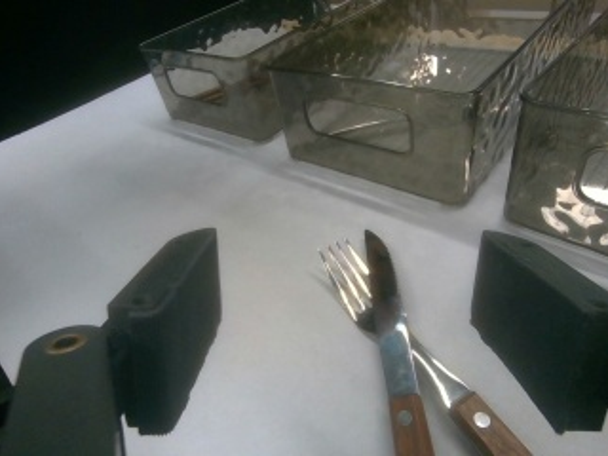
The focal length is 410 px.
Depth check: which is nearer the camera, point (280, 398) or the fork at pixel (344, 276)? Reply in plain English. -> Going with point (280, 398).
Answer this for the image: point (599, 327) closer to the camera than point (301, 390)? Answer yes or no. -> Yes.
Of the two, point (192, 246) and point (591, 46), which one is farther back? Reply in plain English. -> My answer is point (591, 46).
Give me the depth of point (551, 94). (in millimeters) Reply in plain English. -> Looks like 223 mm.
